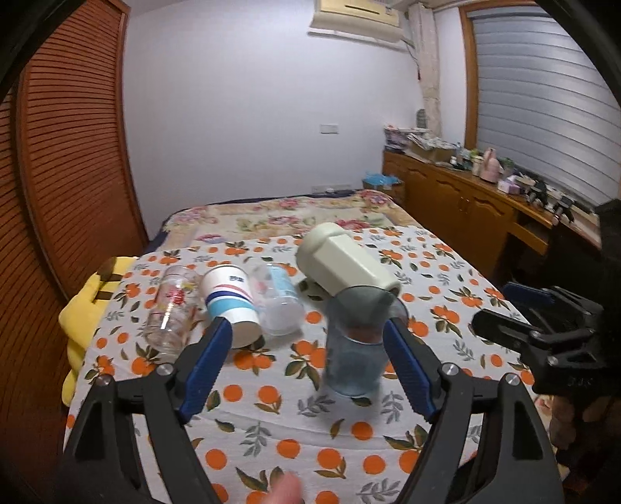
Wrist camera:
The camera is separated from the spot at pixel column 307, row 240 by 0.325 m.
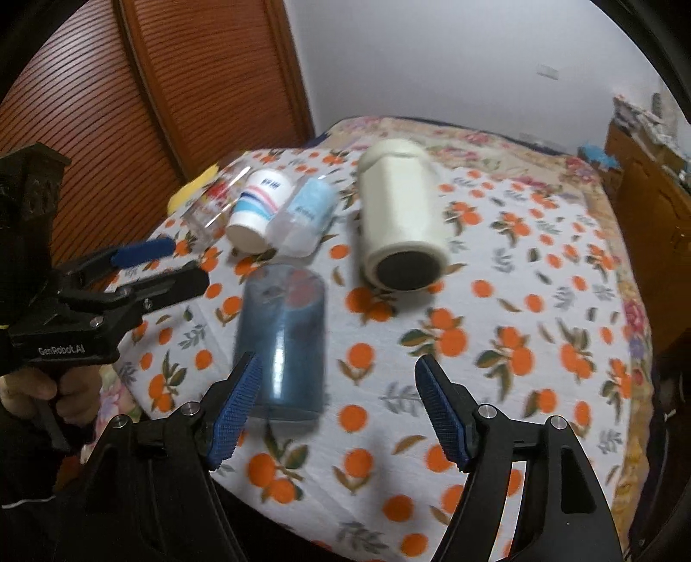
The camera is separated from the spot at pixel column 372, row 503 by 0.134 m.
